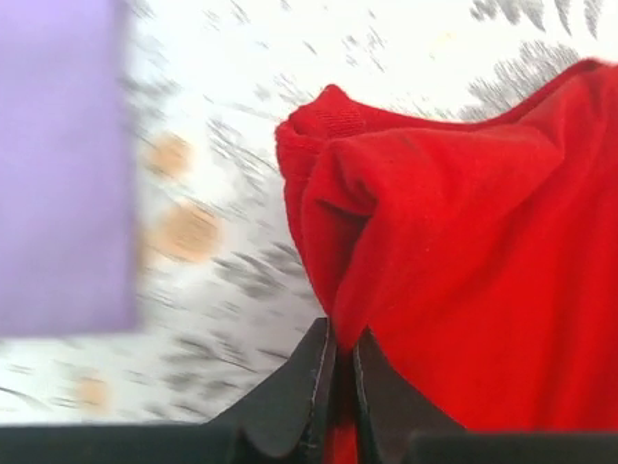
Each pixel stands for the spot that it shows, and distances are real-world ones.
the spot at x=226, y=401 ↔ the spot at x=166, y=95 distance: 6 inches
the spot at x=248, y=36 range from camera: 11 inches
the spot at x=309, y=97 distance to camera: 11 inches
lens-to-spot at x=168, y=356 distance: 10 inches
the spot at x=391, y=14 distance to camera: 11 inches
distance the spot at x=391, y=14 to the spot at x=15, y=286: 9 inches
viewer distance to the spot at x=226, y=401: 10 inches
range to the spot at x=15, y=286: 10 inches
